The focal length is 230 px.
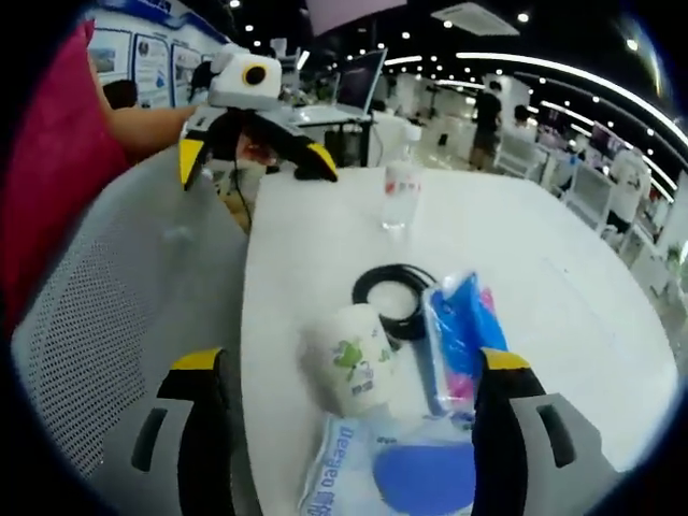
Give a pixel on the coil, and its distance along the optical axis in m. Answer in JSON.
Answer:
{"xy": [392, 297], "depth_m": 0.275}

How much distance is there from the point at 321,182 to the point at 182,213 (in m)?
0.376

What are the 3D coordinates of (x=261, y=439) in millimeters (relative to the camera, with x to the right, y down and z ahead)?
(-75, 160, 138)

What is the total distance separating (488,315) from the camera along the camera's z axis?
0.675 feet

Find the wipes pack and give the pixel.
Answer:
[413, 479]

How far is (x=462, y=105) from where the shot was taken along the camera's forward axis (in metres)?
3.769

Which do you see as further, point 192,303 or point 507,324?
point 507,324

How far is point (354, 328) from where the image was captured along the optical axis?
167 mm

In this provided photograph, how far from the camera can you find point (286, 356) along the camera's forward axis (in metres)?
0.207

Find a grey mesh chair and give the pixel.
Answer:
(109, 311)

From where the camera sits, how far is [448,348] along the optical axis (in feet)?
0.638

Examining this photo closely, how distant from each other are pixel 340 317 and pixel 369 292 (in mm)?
111

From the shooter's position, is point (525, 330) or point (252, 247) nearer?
point (525, 330)

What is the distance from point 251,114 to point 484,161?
3788 mm

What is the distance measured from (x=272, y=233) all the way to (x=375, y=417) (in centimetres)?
30.9

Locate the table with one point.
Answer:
[547,257]

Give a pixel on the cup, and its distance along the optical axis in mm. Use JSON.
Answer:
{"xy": [355, 361], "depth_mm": 152}

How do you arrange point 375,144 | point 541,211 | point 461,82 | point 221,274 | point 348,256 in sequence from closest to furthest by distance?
point 221,274
point 348,256
point 541,211
point 375,144
point 461,82

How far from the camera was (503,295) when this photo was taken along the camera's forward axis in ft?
0.916

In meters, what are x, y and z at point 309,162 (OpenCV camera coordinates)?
(-0.040, -0.092, 0.216)

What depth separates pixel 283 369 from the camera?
196mm

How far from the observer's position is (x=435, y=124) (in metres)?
4.368
